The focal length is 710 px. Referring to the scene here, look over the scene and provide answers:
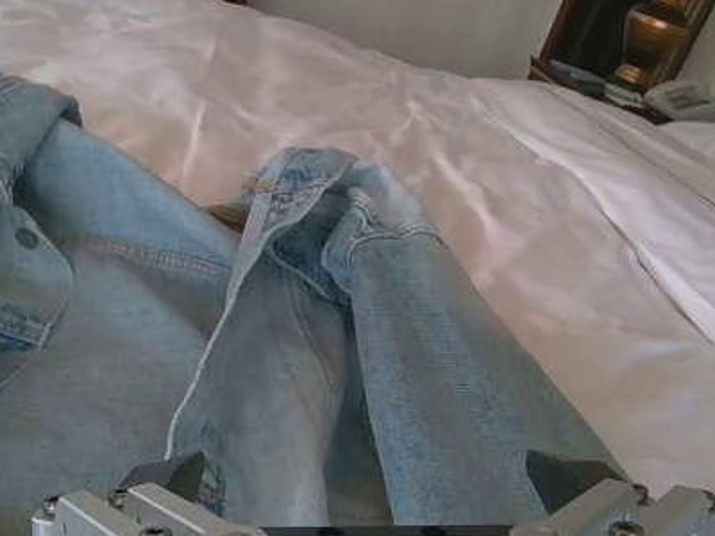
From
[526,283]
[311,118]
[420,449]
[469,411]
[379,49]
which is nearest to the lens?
[420,449]

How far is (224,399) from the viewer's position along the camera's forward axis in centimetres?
36.6

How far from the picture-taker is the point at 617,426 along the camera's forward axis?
579 mm

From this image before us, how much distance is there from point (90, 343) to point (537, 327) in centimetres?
42.8

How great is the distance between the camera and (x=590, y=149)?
1.228 metres

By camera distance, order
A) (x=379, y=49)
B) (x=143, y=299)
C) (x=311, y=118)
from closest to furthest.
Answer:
(x=143, y=299), (x=311, y=118), (x=379, y=49)

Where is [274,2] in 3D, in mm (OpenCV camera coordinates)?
(-420, -1332, 3594)

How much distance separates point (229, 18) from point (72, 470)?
1258 millimetres

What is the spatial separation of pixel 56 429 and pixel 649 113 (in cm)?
227.1

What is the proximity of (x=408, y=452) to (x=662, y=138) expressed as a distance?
4.420 feet

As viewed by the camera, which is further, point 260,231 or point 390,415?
point 260,231

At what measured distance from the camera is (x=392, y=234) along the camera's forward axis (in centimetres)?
48.3

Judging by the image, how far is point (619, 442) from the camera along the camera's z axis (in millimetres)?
560

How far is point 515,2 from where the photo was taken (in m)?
3.803

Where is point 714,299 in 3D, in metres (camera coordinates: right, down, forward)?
(0.409, 0.037, 0.821)

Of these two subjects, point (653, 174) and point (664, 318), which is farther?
point (653, 174)

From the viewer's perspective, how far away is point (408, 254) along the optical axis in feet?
1.573

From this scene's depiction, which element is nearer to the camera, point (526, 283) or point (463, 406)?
point (463, 406)

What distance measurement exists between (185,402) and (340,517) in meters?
0.106

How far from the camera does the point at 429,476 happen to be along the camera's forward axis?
0.343 metres

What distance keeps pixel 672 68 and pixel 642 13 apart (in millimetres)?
293

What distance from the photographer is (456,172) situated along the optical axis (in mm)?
1043

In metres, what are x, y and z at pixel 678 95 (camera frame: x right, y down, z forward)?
(1.032, -0.554, 2.332)
